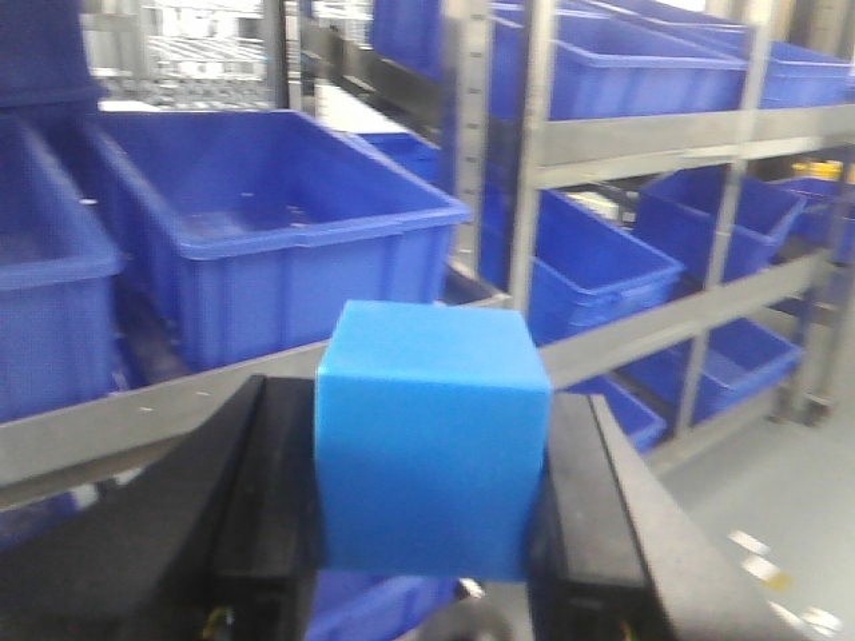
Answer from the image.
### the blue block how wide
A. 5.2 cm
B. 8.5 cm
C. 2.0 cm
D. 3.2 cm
D.

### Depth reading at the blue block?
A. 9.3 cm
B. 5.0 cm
A.

